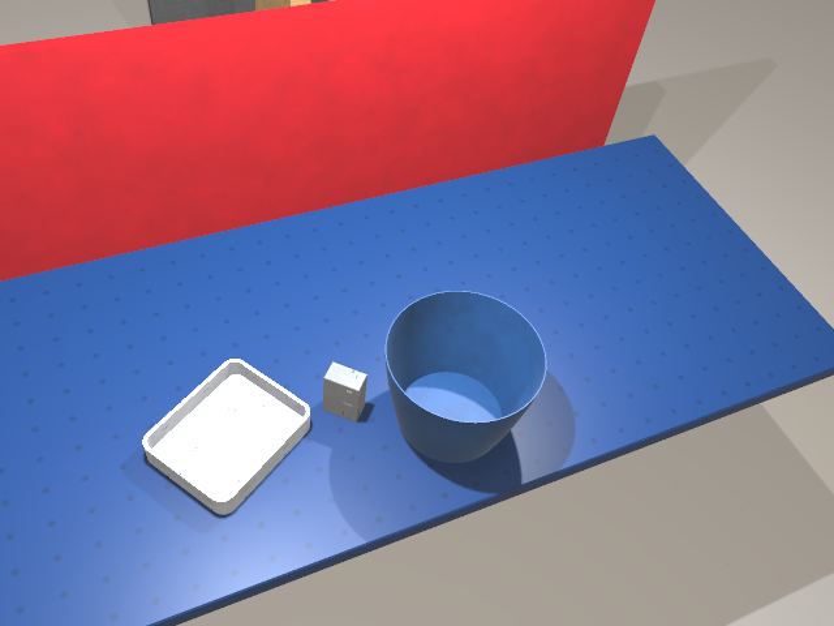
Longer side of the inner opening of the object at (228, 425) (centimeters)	16
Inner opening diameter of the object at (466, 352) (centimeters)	20
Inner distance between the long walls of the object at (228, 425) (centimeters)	13
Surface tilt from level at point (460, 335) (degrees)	78
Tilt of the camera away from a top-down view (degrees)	40
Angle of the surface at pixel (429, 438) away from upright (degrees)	11
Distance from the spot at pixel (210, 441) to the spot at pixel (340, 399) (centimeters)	18
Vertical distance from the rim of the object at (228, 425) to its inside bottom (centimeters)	3
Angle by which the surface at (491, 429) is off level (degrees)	82
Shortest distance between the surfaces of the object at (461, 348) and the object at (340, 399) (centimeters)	3
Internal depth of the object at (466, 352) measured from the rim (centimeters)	15
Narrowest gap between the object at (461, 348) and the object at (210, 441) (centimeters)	11
